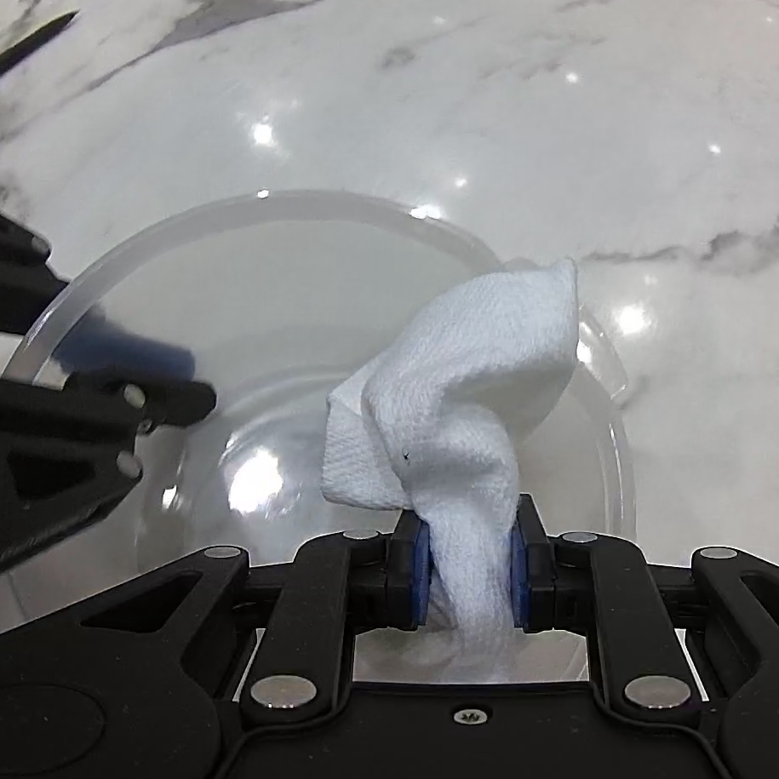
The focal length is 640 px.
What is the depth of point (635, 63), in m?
0.31
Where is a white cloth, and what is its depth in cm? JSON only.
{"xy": [468, 415], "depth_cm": 11.9}
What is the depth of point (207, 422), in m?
0.20
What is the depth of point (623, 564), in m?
0.09
